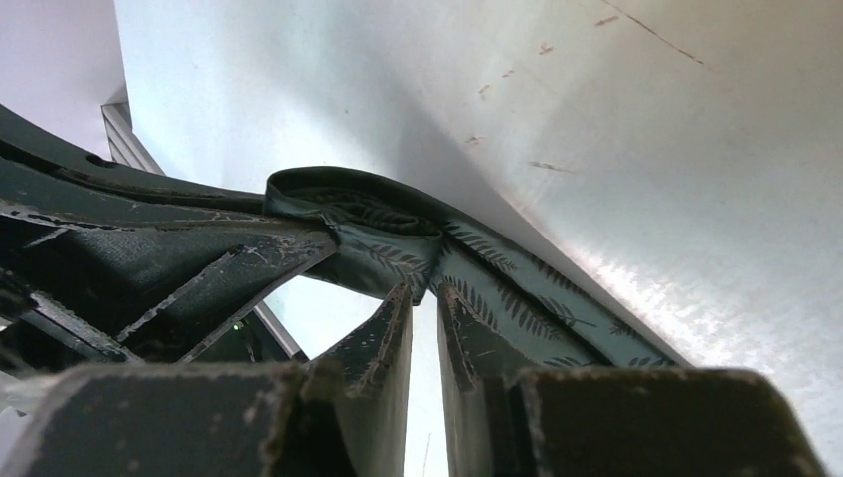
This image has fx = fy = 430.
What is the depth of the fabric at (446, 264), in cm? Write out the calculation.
Real size ≈ 14.3 cm
Opposite edges: (267, 196), (644, 340)
Size in the image = √((644 - 267)² + (340 - 196)²) = 404 px
Depth = focal length · real size / size in the image = 430 · 14.3 / 404 = 15.2 cm
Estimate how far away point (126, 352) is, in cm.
14.1
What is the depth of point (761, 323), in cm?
12.2
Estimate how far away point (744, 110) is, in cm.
10.7
